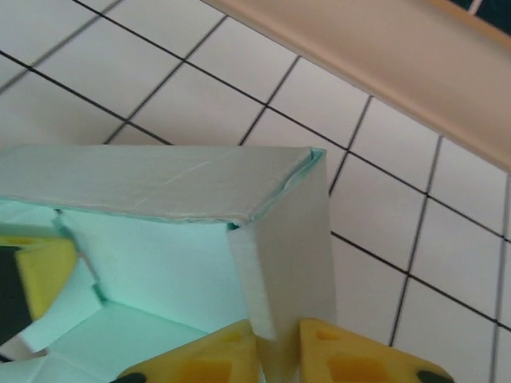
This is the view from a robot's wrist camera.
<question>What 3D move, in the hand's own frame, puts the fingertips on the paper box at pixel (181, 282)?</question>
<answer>Left by 4.5 centimeters, down by 3.1 centimeters and forward by 6.4 centimeters.</answer>
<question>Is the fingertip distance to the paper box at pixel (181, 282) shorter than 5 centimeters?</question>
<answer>No.</answer>
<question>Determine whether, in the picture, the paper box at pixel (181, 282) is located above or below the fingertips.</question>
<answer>Above.</answer>
